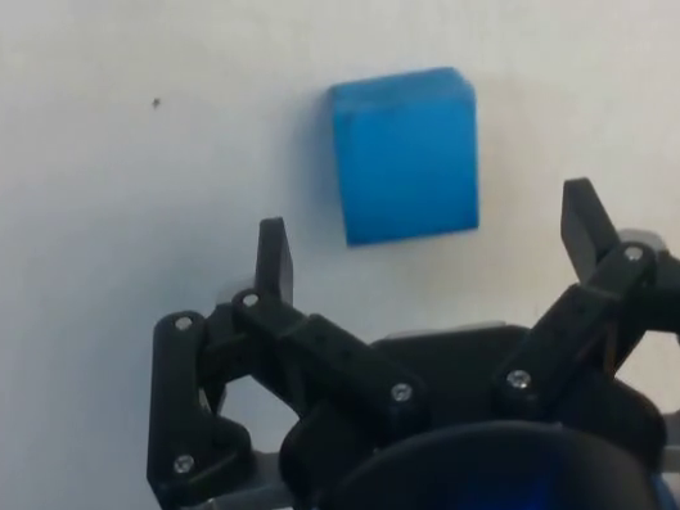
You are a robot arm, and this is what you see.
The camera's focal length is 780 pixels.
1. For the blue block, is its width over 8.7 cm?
no
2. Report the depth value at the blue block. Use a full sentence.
From the viewpoint of this photo, the blue block is 27.5 cm away.
